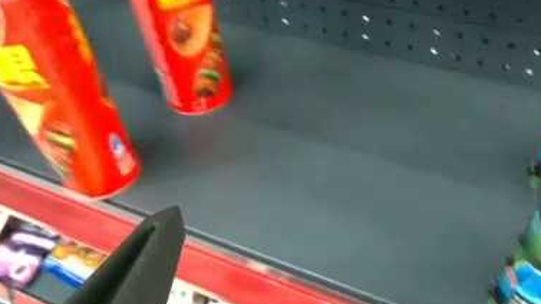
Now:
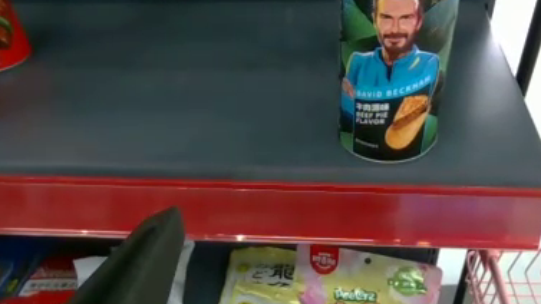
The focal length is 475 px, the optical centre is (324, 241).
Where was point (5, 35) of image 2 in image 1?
[214, 85]
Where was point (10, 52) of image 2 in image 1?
[215, 97]
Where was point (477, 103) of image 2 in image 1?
out of view
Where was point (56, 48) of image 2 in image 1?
[251, 91]
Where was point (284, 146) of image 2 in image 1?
[433, 288]
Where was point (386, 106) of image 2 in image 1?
out of view
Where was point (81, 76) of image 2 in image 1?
[267, 136]
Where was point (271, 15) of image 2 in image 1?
[455, 92]
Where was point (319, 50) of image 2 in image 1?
[493, 159]
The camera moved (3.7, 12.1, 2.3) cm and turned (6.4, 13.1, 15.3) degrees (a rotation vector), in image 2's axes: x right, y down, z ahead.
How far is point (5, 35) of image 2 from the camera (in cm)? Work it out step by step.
In image 1: (214, 85)
Lens distortion: small
Corrected for the turn = (214, 85) rotated by (-6.4, -13.1, -15.3) degrees = (63, 181)
Disparity in y = 181 - 35 = 146 px
Pixels from centre = 181 - 241 = -60 px
Depth = (focal length * move down - pixels from centre * move ahead) / disparity = (475 * 12.1 - (-60) * 2.3) / 146 = (5747.5 - (-138)) / 146 = 5885.5 / 146 = 40.3 cm
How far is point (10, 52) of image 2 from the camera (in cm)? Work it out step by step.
In image 1: (215, 97)
Lens distortion: small
Corrected for the turn = (215, 97) rotated by (-6.4, -13.1, -15.3) degrees = (67, 193)
Disparity in y = 193 - 52 = 141 px
Pixels from centre = 193 - 241 = -48 px
Depth = (focal length * move down - pixels from centre * move ahead) / disparity = (475 * 12.1 - (-48) * 2.3) / 141 = (5747.5 - (-110.4)) / 141 = 5857.9 / 141 = 41.5 cm
